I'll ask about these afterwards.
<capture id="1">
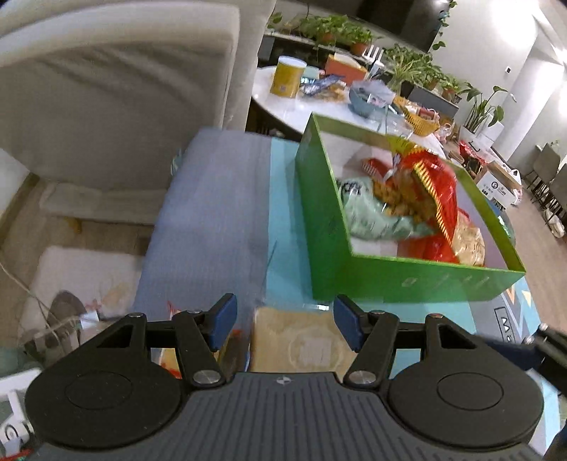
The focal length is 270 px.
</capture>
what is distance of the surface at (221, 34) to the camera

The range from the camera to the surface at (221, 34) is 213mm.

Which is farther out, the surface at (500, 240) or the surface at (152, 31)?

Depth comparison of the surface at (500, 240) and the surface at (152, 31): the farther is the surface at (500, 240).

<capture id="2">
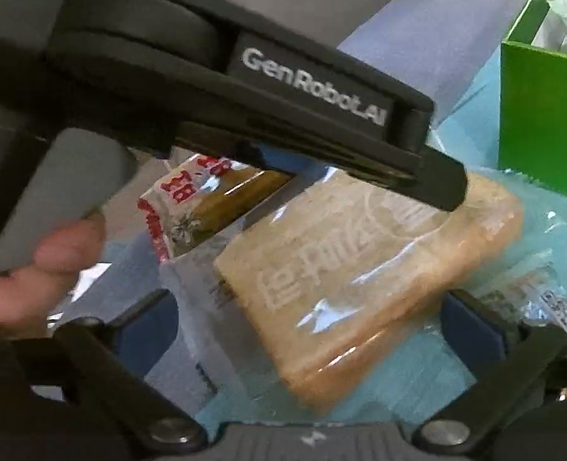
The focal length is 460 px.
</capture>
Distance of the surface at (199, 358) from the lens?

In camera coordinates, the surface at (199, 358) has a depth of 177mm.

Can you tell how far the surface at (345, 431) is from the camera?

From where the picture was taken, the surface at (345, 431) is about 58mm away.

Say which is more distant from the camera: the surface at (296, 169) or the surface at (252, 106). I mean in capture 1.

In terms of distance to the camera, between the surface at (296, 169) and the surface at (252, 106) the larger belongs to the surface at (252, 106).

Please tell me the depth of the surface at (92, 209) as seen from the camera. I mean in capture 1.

The camera's distance to the surface at (92, 209) comes out to 599mm.

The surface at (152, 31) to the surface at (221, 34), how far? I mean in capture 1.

The surface at (221, 34) lies at a distance from the surface at (152, 31) of about 77mm.

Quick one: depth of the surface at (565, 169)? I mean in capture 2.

The surface at (565, 169) has a depth from the camera of 145mm.

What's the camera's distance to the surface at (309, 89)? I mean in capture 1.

The surface at (309, 89) has a depth from the camera of 752mm.

